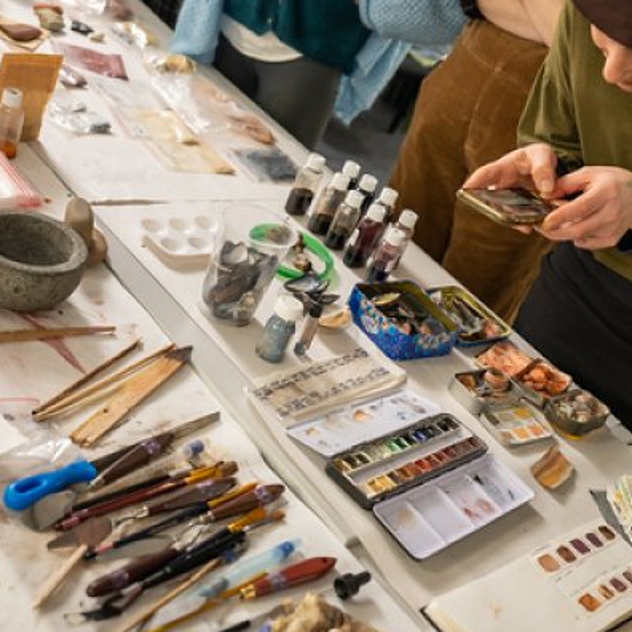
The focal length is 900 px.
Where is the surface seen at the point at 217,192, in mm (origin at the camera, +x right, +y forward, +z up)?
(-171, 1617, 222)

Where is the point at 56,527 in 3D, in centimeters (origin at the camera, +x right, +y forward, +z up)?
(-25, 95, -21)

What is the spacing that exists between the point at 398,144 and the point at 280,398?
3520 millimetres

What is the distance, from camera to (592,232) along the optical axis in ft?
4.13

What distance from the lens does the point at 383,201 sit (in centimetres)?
154

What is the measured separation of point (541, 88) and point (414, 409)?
0.68m

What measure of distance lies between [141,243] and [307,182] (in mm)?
342

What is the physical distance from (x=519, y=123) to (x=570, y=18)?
272 mm

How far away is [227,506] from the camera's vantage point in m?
1.01

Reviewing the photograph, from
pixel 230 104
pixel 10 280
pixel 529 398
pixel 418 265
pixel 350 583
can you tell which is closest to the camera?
pixel 350 583

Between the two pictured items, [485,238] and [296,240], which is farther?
[485,238]

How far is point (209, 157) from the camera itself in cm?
171

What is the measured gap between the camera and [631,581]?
109 centimetres

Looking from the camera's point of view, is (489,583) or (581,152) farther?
(581,152)

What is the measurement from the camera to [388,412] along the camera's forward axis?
1.23 meters

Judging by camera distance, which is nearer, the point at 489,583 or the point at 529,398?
the point at 489,583

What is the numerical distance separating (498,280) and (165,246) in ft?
2.56

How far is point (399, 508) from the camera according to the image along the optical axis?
1100 mm

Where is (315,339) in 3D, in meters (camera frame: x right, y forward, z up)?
(0.00, 1.35, -0.03)

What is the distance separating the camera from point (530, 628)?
1.00 metres

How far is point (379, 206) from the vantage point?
1.52 meters

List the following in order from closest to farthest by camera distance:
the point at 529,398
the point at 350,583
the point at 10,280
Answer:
1. the point at 350,583
2. the point at 10,280
3. the point at 529,398

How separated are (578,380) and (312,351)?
52cm
